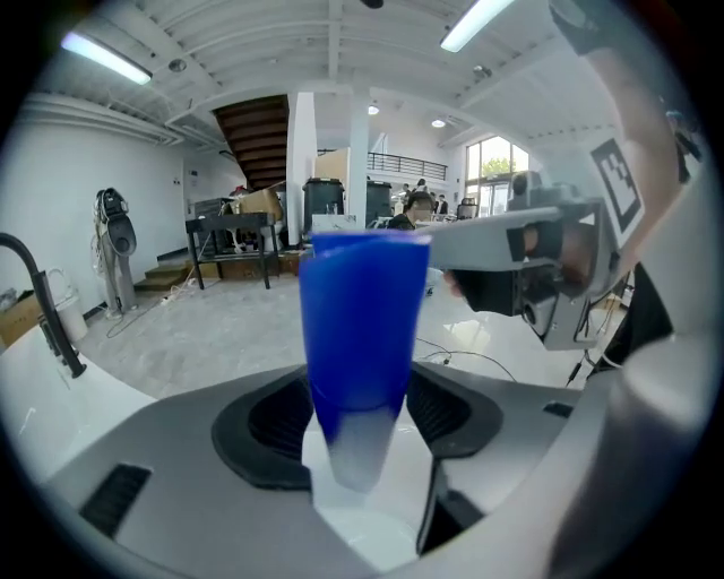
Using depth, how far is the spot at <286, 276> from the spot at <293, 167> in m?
1.48 m.

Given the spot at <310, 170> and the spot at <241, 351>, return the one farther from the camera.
The spot at <310, 170>.

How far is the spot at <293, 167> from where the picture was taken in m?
1.92 m.

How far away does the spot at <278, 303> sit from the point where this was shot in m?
1.57 m.

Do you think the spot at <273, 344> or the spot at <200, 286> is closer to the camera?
The spot at <273, 344>.

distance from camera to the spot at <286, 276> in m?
2.25 m.

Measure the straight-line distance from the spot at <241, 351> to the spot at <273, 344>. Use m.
0.22 m.

